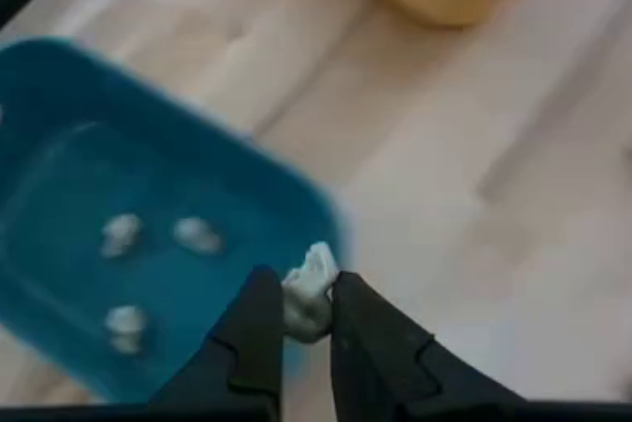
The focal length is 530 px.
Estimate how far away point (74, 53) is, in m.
0.193
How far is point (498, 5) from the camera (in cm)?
25.9
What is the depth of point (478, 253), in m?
0.233
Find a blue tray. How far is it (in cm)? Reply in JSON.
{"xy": [97, 151], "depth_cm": 24.4}
